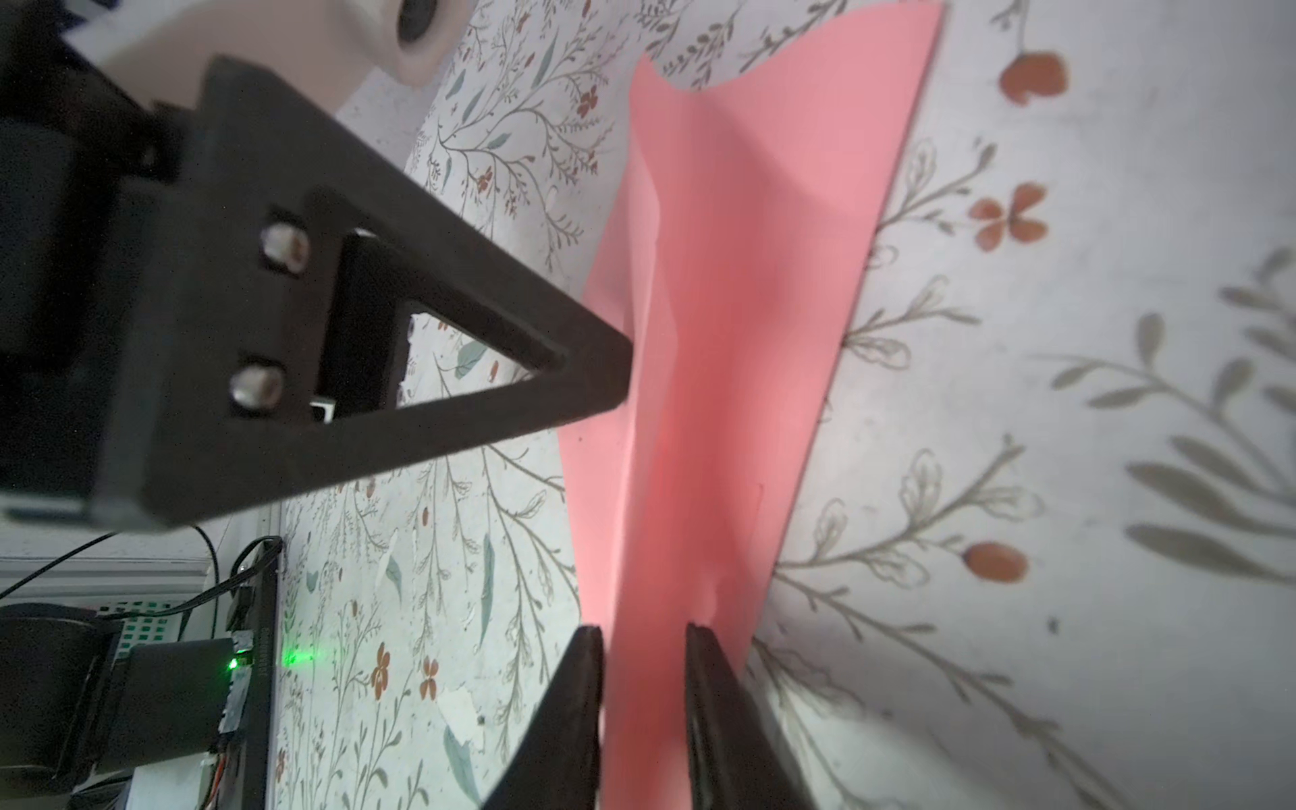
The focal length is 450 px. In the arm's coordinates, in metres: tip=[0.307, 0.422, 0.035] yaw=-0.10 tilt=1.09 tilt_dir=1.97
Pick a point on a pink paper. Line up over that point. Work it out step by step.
Pink paper: at (686, 558)
Where the gripper would land: (641, 652)
Gap right in the image ≈ 0.008 m
Gap up in the image ≈ 0.017 m
Image right, in the arm's axes = (cos(yaw), sin(yaw)) = (cos(-0.10), sin(-0.10)) = (0.995, -0.100)
Image up, in the arm's axes = (-sin(yaw), cos(yaw)) = (0.100, 0.995)
Move = gap right · image right + gap up · image up = 0.008 · (0.995, -0.100) + 0.017 · (0.100, 0.995) = (0.010, 0.016) m
Goal = tip + move = (0.307, 0.422) + (0.010, 0.016) = (0.317, 0.438) m
Distance to move = √(0.010² + 0.016²) = 0.019 m
Already lined up (within 0.02 m)? 0.019 < 0.02, so yes
